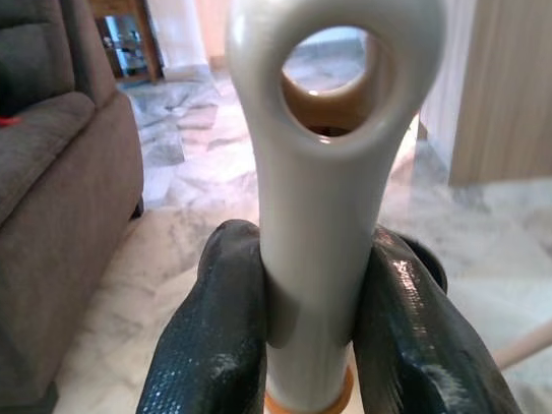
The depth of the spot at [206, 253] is 87 mm.
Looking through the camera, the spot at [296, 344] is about 87 mm away.
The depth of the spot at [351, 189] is 64 mm.
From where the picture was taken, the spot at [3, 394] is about 839 mm away.
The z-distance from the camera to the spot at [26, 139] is 896 mm.
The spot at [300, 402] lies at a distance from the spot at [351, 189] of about 62 mm.
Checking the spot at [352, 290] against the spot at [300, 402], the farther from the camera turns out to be the spot at [300, 402].
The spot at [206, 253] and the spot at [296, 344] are 27 mm apart.
